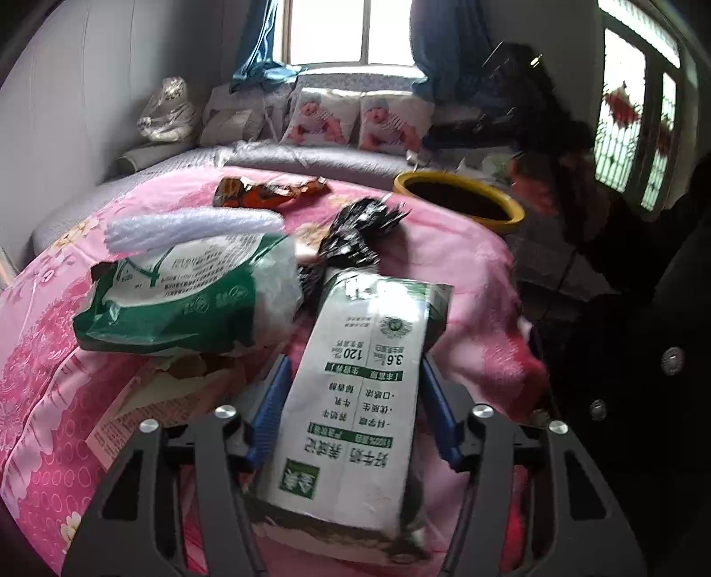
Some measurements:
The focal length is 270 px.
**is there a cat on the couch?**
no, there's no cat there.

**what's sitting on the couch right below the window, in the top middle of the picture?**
those are two cushions with a picture of a baby printed on them.

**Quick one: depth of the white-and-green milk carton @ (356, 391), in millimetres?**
102 mm

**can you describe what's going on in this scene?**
a two-jawed gripper is closing around a carton on a table covered with a pink patterned cloth, with some packages and wrappers nearby. behind it there's a grey couch with printed cushions under a bright window with blue curtains. someone in dark clothing is on the right.

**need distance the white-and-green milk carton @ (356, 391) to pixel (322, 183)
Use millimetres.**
303 mm

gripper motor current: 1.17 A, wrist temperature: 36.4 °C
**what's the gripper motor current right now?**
the gripper motor current is 1.17 A.

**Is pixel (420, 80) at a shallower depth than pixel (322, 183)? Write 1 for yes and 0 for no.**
0

